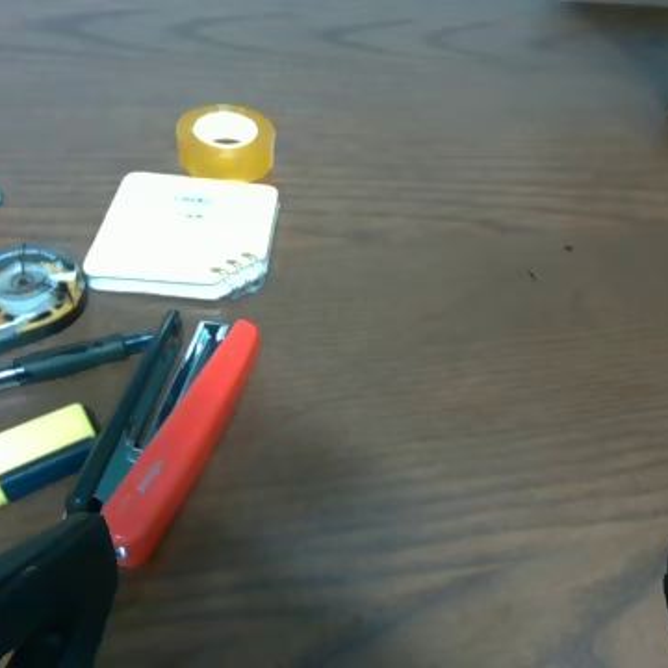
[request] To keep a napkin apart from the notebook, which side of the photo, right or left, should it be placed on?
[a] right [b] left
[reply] [a]
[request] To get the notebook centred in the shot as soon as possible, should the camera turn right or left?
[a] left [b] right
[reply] [a]
